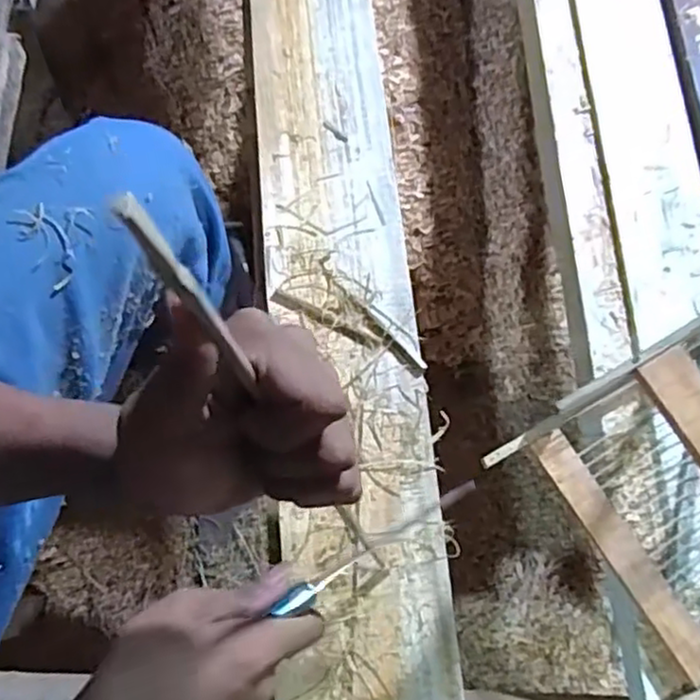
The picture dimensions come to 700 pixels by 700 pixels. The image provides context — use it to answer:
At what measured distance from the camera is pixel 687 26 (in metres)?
0.705

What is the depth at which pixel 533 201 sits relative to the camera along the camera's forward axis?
1.134 meters

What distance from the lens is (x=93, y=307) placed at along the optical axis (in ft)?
1.333

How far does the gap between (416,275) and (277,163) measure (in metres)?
0.306

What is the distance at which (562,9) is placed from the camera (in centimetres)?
72.1

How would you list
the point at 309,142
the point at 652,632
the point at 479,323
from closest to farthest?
the point at 652,632 → the point at 309,142 → the point at 479,323

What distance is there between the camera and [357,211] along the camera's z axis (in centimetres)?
56.5

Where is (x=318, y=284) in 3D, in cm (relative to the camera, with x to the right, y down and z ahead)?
(-2.5, -5.1, 53.9)

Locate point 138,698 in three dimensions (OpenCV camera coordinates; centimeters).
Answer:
(-10.6, 17.5, 34.7)

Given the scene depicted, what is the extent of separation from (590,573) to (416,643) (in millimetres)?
611

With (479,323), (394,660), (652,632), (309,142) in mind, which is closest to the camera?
(394,660)

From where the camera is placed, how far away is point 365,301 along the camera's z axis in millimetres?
534

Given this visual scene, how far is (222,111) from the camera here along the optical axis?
996 millimetres

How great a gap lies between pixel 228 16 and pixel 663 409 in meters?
0.946

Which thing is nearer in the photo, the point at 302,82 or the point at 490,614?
the point at 302,82

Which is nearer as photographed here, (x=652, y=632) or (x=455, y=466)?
(x=652, y=632)

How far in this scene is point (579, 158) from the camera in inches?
25.69

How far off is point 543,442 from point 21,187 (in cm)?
41.5

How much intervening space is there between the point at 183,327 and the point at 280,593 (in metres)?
0.237

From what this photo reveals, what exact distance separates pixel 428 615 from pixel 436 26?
2.697 ft

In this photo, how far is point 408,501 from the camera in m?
0.489

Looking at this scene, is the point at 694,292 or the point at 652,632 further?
the point at 694,292

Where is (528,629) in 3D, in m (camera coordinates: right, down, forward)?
(0.237, 0.372, 0.922)
